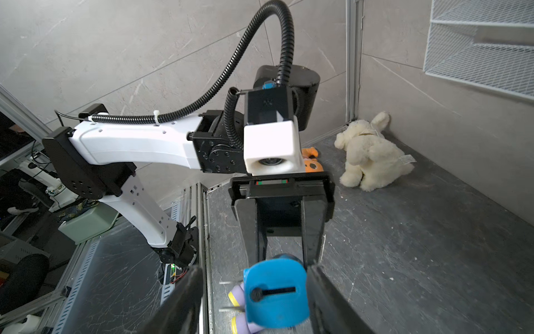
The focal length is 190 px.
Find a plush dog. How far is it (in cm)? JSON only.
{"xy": [377, 161], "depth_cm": 49.4}
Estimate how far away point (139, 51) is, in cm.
52.8
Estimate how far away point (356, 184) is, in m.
0.547
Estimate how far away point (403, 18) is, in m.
0.473
